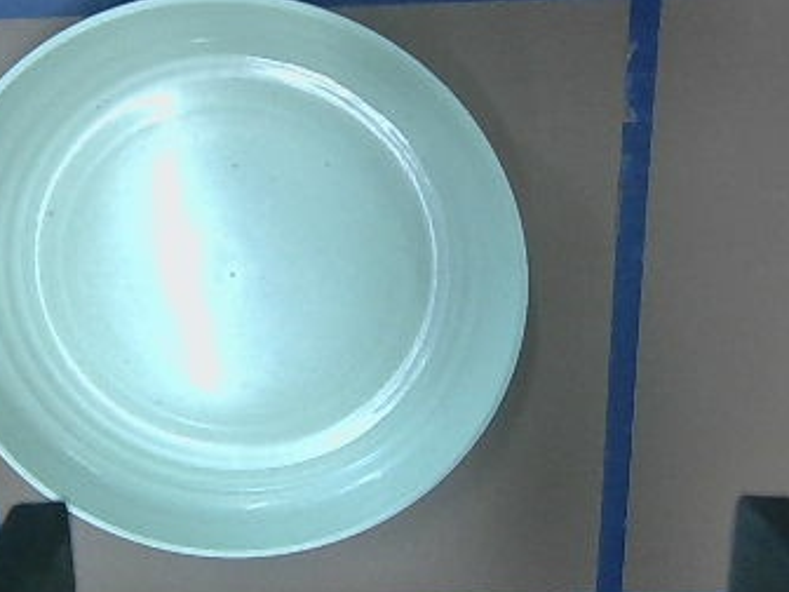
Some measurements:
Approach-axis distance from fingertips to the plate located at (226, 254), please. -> 217 mm
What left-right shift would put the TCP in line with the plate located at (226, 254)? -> 48 mm left
